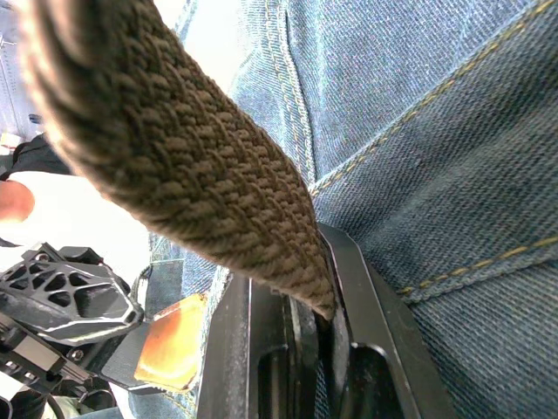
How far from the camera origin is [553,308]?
62 millimetres

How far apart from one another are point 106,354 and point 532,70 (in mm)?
172

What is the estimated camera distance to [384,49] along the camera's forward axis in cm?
9.4

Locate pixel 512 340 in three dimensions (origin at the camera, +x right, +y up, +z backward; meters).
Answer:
(0.046, -0.027, -0.065)

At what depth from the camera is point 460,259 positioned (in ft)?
0.242

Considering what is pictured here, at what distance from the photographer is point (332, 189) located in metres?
0.098

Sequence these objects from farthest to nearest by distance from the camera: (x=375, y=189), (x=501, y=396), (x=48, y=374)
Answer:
(x=48, y=374) → (x=375, y=189) → (x=501, y=396)

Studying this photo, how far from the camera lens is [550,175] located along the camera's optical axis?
0.207 feet

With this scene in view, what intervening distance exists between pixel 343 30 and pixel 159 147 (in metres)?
0.080

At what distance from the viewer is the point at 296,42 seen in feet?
0.417

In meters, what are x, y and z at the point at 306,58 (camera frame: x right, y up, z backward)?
(0.010, 0.052, -0.122)

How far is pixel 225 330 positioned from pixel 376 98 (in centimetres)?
7.3

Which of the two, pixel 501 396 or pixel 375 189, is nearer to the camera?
pixel 501 396

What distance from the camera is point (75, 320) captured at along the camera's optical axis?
0.429 ft

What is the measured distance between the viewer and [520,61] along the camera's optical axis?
6.4cm

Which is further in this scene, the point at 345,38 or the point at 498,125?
the point at 345,38

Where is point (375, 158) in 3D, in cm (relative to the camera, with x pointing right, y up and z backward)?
(2.6, 1.2, -8.9)

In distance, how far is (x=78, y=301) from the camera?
0.137 m

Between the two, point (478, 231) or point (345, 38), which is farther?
point (345, 38)

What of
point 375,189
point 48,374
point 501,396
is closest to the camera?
point 501,396

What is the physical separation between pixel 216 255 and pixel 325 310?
0.023m
